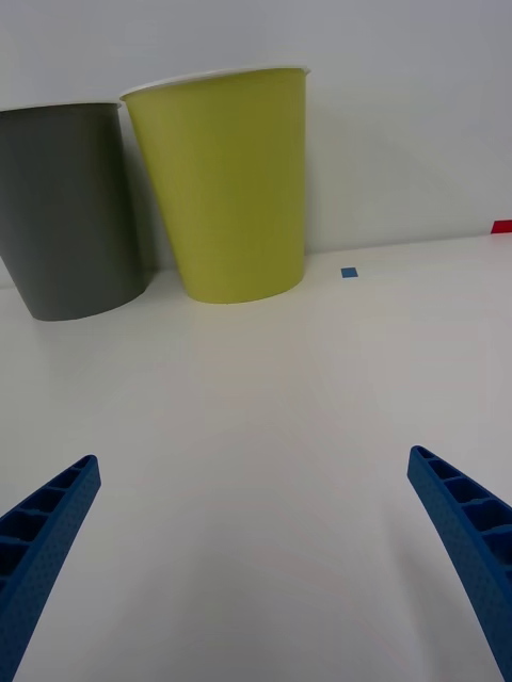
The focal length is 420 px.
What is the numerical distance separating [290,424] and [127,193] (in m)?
0.386

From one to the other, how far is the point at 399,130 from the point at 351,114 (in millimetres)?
68

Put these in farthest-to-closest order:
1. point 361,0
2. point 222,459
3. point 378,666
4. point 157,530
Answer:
point 361,0 → point 222,459 → point 157,530 → point 378,666

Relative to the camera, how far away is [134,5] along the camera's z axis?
0.494m

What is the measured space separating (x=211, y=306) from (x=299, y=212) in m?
0.149

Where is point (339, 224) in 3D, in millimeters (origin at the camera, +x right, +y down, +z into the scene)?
(125, -174, 615)

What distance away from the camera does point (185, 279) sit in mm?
520

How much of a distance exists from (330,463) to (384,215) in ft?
1.528

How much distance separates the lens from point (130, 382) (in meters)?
0.359

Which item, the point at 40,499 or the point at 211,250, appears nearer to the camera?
the point at 40,499

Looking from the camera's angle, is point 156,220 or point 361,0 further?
point 156,220

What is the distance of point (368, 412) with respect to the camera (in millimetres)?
282

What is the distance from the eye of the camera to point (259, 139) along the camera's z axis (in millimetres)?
405

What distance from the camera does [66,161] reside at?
17.07 inches

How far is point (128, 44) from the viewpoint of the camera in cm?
51.1

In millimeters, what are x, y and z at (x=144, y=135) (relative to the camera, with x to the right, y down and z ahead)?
(-112, -211, 425)

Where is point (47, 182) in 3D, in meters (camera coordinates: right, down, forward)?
(-0.217, -0.167, 0.435)

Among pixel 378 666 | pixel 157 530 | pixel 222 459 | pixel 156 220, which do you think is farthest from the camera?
pixel 156 220

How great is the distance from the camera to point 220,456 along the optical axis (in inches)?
10.31

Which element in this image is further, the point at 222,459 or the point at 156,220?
the point at 156,220

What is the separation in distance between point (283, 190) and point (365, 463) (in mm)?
311

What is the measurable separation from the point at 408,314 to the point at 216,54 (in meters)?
0.399

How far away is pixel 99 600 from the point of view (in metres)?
0.188
